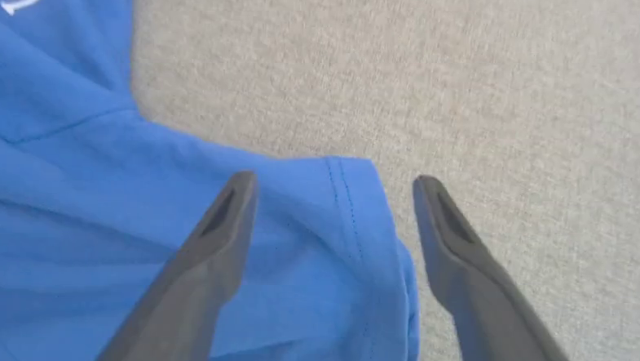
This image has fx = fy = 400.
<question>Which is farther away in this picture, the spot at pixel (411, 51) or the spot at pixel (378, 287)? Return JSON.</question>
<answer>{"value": "spot at pixel (411, 51)"}</answer>
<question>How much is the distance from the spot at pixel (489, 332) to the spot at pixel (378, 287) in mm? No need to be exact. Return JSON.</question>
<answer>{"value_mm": 81}</answer>
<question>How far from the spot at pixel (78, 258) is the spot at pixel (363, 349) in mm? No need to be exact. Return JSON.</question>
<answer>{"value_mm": 110}</answer>
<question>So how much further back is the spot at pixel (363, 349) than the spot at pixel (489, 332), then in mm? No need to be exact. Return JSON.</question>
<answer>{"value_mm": 83}</answer>
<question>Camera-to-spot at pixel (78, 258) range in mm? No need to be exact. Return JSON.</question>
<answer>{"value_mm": 151}</answer>
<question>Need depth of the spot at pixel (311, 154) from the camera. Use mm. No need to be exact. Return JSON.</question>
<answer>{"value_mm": 181}</answer>
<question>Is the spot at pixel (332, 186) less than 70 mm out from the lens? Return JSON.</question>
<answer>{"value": false}</answer>
